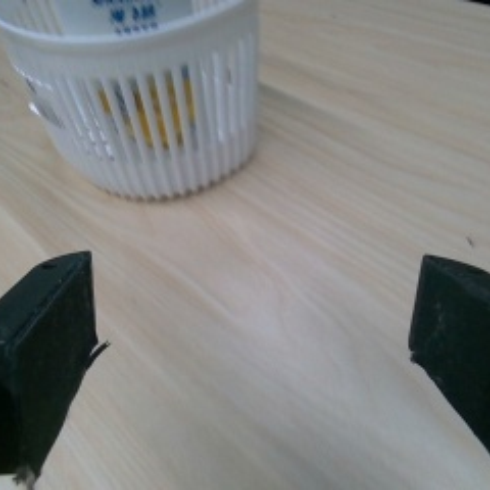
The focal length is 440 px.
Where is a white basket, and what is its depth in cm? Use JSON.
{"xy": [145, 143], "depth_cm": 22.9}
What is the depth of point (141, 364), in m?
0.199
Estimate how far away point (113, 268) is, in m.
0.236
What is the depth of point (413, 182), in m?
0.254
